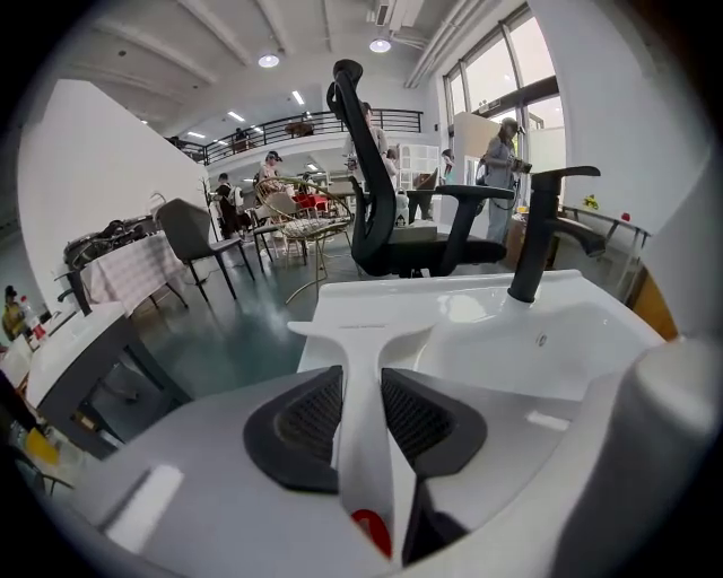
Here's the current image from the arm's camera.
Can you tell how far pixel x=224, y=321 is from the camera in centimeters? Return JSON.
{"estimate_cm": 101}
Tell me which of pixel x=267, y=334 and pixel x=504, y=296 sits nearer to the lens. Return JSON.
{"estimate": "pixel x=504, y=296"}
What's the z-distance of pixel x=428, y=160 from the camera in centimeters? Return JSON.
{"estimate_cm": 337}
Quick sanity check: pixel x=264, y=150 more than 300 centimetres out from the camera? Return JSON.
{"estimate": true}
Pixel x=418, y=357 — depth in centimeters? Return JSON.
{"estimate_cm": 14}
